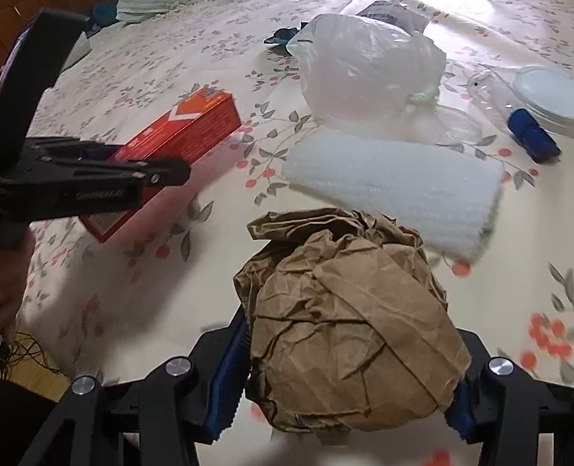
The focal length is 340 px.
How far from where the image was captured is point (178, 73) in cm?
44.7

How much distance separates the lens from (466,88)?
24.9cm

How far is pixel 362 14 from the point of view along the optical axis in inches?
11.67

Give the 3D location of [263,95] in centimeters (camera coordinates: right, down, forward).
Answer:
(-2.7, -13.8, 32.1)

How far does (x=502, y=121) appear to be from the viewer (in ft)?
0.699

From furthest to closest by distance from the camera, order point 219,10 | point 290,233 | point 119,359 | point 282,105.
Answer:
point 219,10 → point 282,105 → point 119,359 → point 290,233

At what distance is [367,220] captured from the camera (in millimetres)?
98

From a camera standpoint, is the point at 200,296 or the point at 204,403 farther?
the point at 200,296

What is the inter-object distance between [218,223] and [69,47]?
0.146 metres

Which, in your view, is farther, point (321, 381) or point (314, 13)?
point (314, 13)

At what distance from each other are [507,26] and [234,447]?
543 mm

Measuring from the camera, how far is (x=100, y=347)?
18.5 centimetres

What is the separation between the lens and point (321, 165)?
0.207 metres

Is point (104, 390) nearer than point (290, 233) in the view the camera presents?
Yes

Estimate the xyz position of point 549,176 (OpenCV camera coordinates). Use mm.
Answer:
(171, -36, 171)

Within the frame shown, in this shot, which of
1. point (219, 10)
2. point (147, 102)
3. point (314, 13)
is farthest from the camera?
point (219, 10)

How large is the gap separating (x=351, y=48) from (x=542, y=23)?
1.351 feet

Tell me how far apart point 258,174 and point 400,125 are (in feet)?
0.347

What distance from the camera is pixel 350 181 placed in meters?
0.196

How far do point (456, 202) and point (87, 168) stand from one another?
199 millimetres

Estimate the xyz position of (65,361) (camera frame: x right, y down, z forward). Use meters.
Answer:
(-0.159, 0.090, 0.186)

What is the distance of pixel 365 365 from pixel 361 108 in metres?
0.174

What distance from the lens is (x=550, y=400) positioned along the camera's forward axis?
2.21 inches
